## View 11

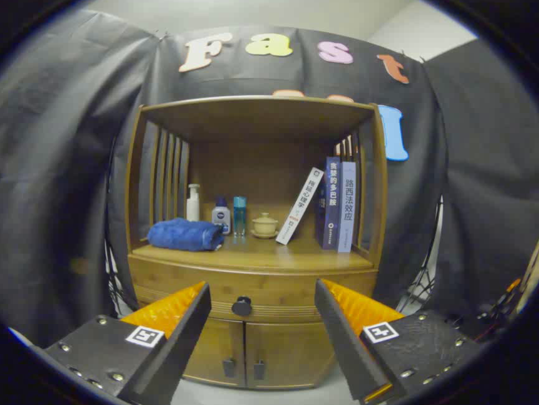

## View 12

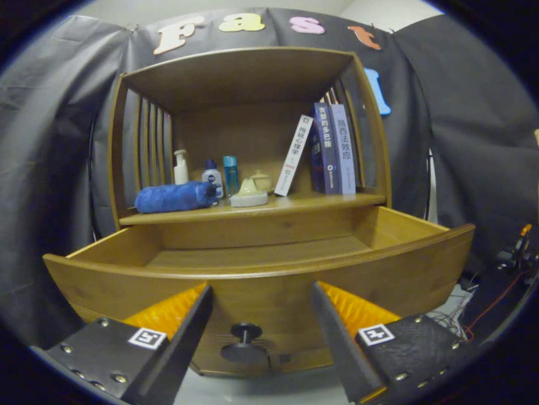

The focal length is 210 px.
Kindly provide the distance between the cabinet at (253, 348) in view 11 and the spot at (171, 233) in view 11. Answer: ~36.7 cm
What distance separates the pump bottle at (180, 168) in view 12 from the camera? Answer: Maybe 58.2 cm.
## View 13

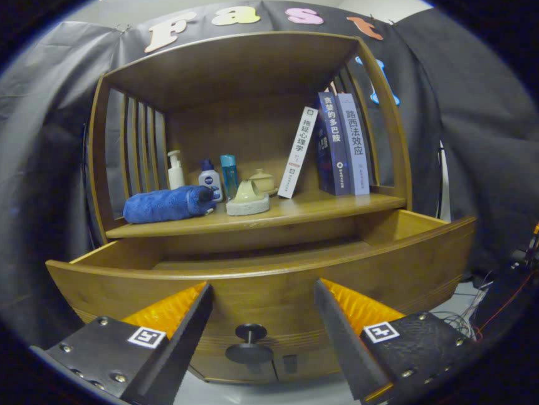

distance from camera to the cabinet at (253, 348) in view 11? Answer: Looks like 35.2 cm.
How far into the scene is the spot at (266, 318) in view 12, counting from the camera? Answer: It's roughly 14.7 cm from the lens.
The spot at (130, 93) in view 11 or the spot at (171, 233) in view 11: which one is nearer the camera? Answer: The spot at (171, 233) in view 11 is closer.
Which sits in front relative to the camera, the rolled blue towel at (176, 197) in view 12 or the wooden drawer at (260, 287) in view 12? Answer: Going with the wooden drawer.
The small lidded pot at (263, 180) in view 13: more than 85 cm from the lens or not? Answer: No
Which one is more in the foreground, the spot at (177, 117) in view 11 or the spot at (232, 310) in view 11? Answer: The spot at (232, 310) in view 11 is the nearer one.
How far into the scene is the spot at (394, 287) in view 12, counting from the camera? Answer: About 15.1 cm from the camera.
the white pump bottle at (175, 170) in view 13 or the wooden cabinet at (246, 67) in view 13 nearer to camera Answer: The nearer one is the wooden cabinet.
